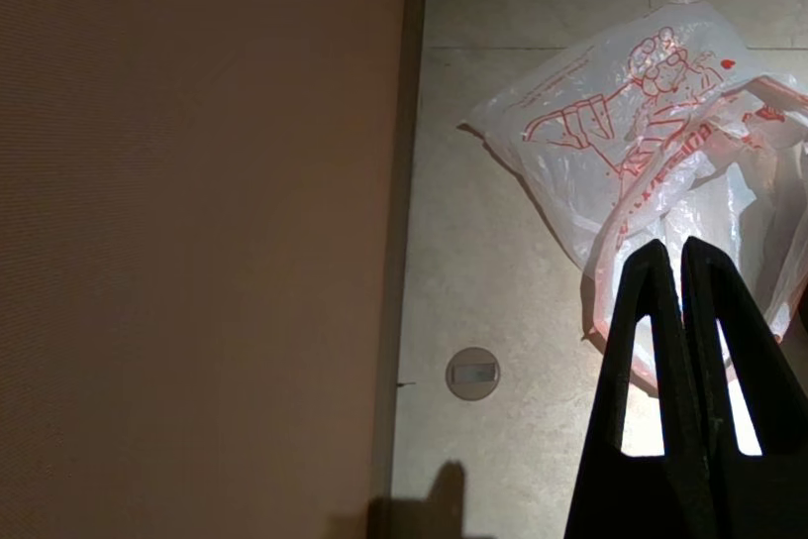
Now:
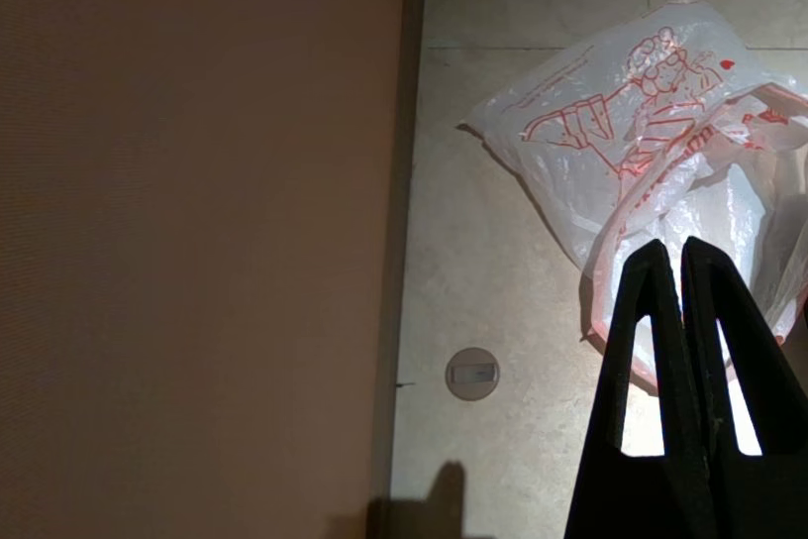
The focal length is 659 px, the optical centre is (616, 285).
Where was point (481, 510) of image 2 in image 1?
[482, 510]
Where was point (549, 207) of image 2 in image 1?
[549, 207]
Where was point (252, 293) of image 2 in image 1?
[253, 292]
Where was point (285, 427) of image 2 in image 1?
[286, 426]
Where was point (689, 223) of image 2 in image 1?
[690, 223]
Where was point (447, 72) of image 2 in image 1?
[448, 72]
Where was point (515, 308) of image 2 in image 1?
[516, 308]
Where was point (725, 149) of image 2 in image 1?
[724, 147]
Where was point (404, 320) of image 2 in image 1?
[405, 320]
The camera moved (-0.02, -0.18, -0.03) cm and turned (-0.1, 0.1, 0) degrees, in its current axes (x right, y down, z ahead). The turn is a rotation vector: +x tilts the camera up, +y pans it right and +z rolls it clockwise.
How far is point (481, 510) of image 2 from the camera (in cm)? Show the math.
Match in image 1: (482, 510)
Lens distortion: small
Without the rotation = (482, 510) rotated by (0.1, -0.1, 0) degrees = (481, 509)
Parallax in y = 509 - 510 = -1 px, too small to triangulate
Estimated depth ≈ 70.1 cm
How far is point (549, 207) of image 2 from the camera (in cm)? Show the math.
Match in image 1: (549, 207)
Lens distortion: small
Without the rotation = (549, 207) rotated by (0.1, -0.1, 0) degrees = (548, 206)
Parallax in x = 548 - 549 = -1 px, too small to triangulate
Estimated depth ≈ 79.6 cm
